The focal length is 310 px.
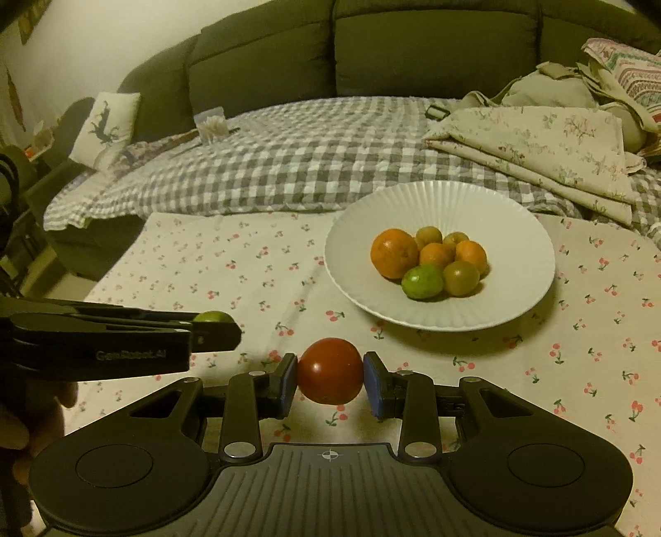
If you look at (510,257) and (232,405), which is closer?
(232,405)

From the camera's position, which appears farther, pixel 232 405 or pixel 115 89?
pixel 115 89

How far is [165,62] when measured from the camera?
880mm

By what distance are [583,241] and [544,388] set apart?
0.592 ft

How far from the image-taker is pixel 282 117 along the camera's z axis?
25.90 inches

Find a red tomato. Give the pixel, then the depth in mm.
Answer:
(331, 371), 133 mm

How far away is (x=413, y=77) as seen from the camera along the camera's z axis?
637 mm

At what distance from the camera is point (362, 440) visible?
0.187 meters

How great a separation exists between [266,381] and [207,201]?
1.422ft

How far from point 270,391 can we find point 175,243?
1.396 ft

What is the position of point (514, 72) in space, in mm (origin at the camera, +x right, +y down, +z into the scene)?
(441, -514, 512)

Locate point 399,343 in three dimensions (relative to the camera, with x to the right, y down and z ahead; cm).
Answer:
(5.3, 4.5, 23.8)

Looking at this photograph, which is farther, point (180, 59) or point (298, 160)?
point (180, 59)

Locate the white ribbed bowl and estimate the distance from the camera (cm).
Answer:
(517, 231), 25.9 cm

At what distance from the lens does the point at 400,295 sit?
249 millimetres

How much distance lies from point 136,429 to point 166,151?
38.31 inches

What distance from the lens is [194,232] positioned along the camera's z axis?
0.444 m

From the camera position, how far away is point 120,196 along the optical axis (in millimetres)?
583

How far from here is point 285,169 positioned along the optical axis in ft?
1.345
